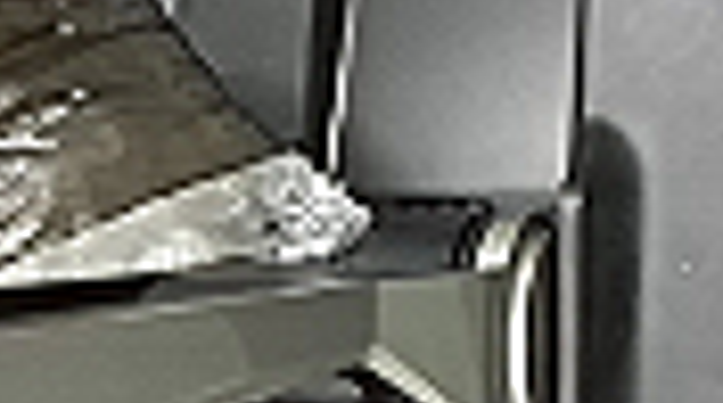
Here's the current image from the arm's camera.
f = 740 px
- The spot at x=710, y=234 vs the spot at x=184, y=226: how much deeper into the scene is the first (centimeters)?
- Approximately 5.7 cm
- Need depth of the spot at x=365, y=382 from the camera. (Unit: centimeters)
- Approximately 30.1 cm
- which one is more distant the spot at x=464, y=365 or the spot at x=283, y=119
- The spot at x=283, y=119
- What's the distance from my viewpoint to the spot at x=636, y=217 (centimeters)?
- Approximately 38.5 cm
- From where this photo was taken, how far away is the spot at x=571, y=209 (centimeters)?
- Approximately 36.6 cm
